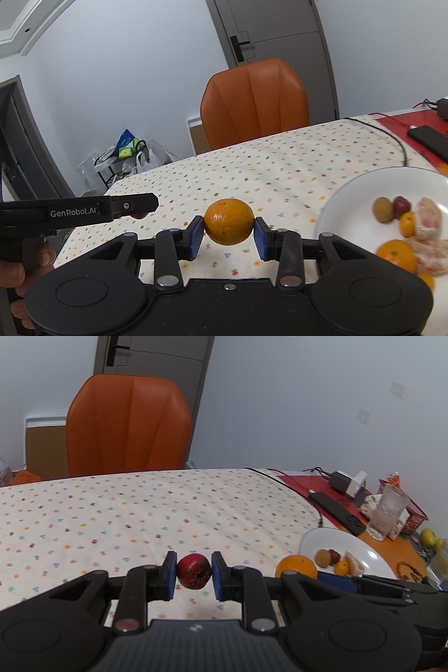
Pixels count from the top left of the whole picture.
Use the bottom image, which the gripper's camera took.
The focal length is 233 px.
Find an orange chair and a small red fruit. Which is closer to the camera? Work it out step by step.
Orange chair: pixel (128, 426), depth ≈ 87.7 cm
Small red fruit: pixel (193, 570), depth ≈ 13.2 cm
Compare the depths: 13.2 < 87.7
Closer to the camera: small red fruit
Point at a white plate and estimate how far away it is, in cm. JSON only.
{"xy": [351, 539], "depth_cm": 34.3}
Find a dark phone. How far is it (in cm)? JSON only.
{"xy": [337, 509], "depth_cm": 50.0}
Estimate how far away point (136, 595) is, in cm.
7.7
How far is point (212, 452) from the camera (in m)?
1.764
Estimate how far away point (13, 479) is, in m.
1.281
